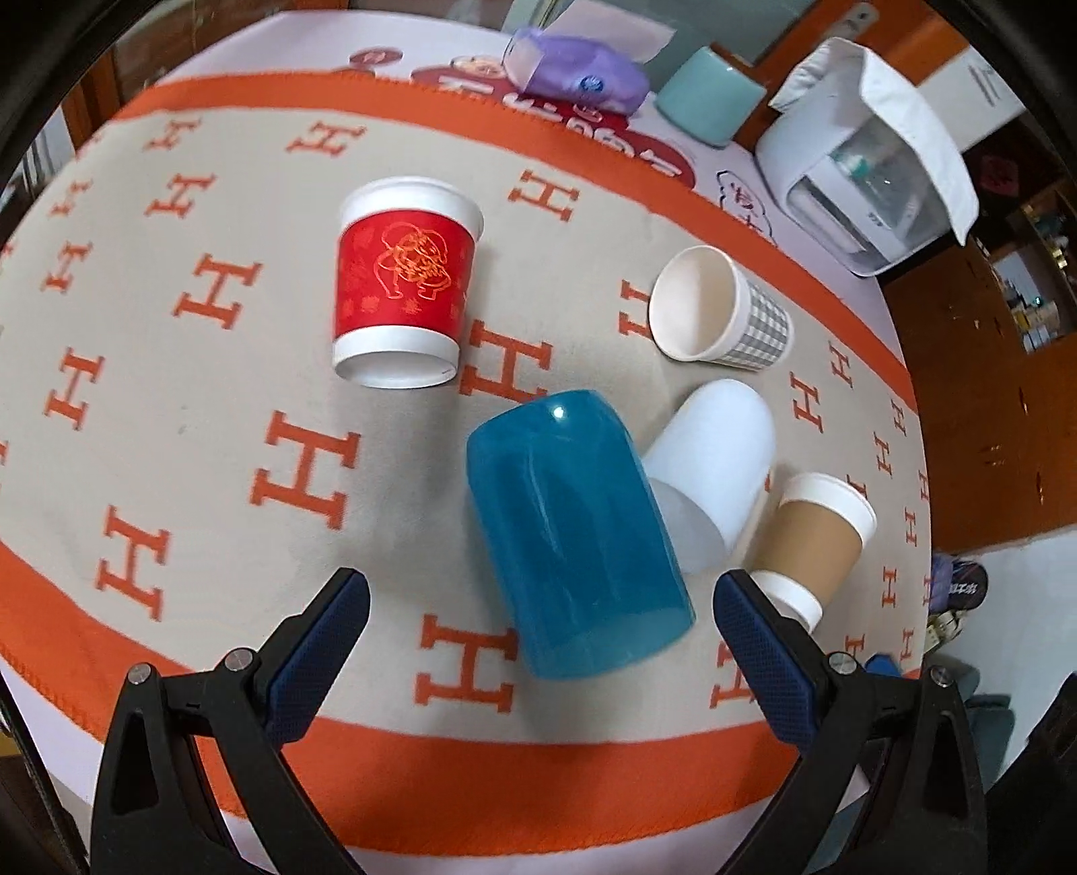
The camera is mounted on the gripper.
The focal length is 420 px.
Which way should the white cup seen at (708, 466) slide to reach the nearer side edge of the photo, left or right?
[1] right [2] left
1
If the camera turned toward the white cup seen at (708, 466) and badly overshot, from which edge of the view would the white cup seen at (708, 466) leave, left or right?
[1] left [2] right
1
